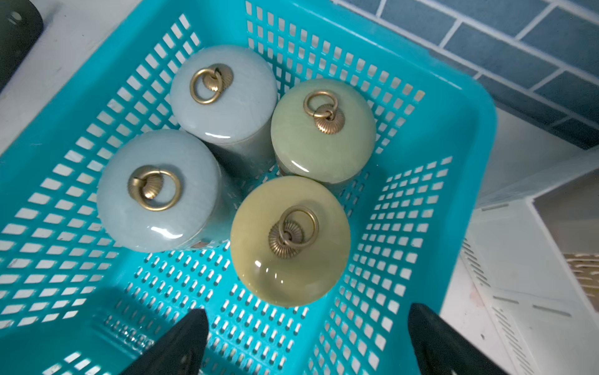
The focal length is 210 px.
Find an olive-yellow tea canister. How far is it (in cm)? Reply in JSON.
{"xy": [288, 270], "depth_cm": 12.9}
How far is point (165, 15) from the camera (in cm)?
16.1
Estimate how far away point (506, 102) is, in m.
0.283
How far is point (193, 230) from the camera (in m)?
0.138
